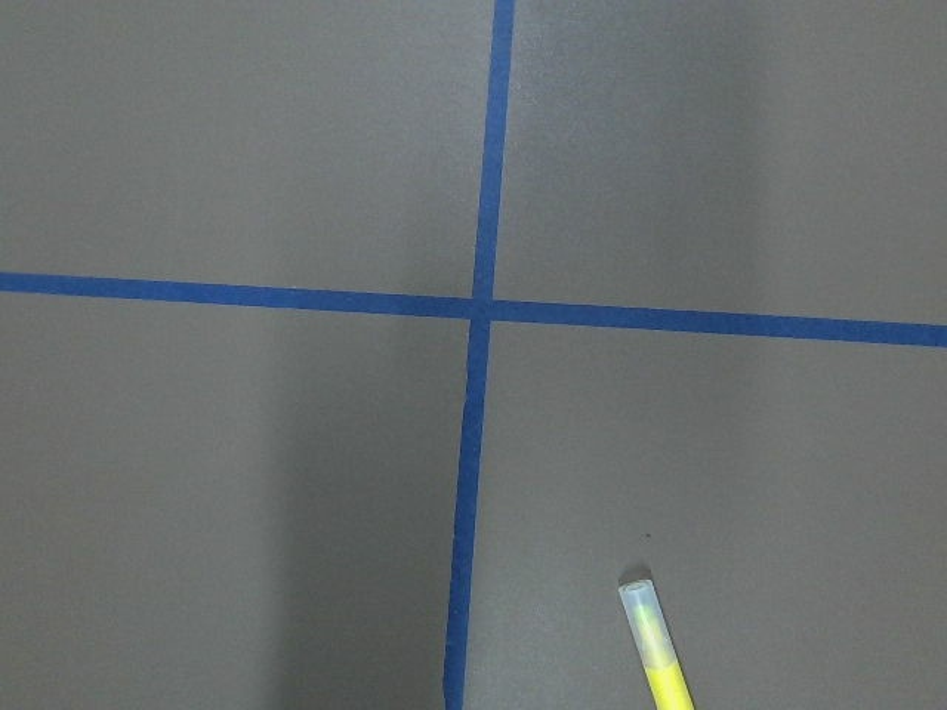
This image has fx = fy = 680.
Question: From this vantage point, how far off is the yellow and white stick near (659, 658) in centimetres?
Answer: Close to 30.6 centimetres.

